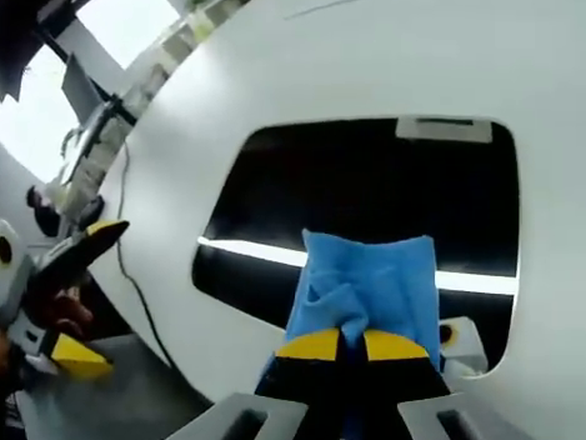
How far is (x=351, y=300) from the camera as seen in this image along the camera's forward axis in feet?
0.35

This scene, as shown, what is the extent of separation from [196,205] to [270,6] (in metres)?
0.66

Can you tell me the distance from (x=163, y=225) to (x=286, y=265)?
0.611 feet

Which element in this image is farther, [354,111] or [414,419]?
[354,111]

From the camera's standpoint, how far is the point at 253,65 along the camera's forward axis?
359 millimetres

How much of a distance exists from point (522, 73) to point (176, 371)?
1.283ft

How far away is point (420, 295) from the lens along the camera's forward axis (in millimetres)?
105

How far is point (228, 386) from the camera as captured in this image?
0.16 metres

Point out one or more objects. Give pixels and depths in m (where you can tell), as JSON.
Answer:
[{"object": "mirror", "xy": [362, 188]}, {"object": "bright strip", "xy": [244, 250], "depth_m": 0.190}, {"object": "cloth", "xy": [370, 279], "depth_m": 0.114}]

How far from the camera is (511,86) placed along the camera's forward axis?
13.5 centimetres

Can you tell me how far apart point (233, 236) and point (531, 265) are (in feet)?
0.66

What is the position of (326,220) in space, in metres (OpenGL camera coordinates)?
(0.021, 0.000, -0.164)

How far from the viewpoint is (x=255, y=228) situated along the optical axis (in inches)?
7.61

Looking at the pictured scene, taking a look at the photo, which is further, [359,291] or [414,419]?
[359,291]

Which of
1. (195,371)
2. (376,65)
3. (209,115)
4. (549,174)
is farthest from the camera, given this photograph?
(209,115)

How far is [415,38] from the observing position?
0.21 m

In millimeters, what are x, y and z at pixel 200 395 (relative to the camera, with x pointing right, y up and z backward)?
(-78, -134, -163)

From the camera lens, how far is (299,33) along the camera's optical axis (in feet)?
1.14
